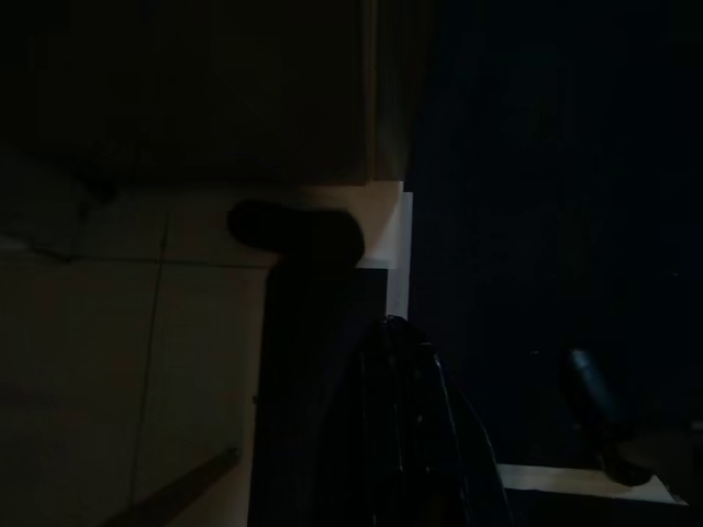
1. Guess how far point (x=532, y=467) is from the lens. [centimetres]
53.9 cm
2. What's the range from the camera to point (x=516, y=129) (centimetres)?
61.3 cm
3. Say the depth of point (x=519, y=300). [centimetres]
57.5 cm
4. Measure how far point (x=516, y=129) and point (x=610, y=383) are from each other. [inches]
13.8 in
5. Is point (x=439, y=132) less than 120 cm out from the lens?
yes
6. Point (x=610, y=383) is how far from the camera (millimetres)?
539 mm
